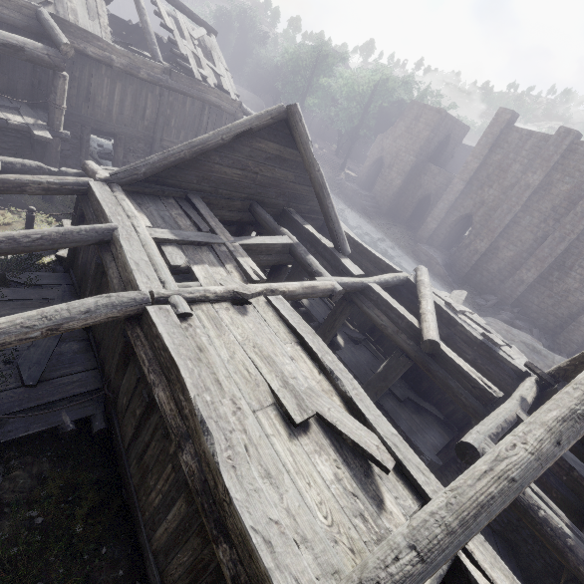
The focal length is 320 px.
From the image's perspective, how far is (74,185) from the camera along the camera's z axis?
729cm

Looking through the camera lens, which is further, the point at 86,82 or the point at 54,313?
the point at 86,82

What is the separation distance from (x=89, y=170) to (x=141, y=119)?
7.62 meters

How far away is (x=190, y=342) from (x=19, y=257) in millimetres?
6678

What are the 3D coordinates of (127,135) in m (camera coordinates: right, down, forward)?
(-7.68, -7.29, 14.52)

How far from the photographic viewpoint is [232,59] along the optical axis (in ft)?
173

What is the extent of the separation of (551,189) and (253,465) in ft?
99.6

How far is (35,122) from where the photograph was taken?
10463 mm

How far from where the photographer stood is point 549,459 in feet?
11.9

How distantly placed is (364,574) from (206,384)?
8.73 feet

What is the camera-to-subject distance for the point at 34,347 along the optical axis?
677 cm

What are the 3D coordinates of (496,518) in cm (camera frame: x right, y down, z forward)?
(620, 689, 995)

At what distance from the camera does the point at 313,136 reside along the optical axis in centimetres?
5708

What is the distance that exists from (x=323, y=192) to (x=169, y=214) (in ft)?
15.0

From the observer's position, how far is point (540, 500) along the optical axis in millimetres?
5303

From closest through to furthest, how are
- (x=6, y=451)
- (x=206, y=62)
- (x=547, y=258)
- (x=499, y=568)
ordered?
(x=499, y=568), (x=6, y=451), (x=206, y=62), (x=547, y=258)

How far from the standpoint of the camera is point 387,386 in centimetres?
953

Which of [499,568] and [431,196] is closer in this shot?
[499,568]

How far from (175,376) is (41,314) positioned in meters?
2.06

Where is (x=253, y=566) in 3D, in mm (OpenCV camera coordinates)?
(-385, 2714, 3149)

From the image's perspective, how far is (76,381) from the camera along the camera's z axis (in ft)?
21.6

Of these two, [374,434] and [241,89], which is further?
[241,89]

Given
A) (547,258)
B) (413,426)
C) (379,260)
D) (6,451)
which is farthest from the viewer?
(547,258)
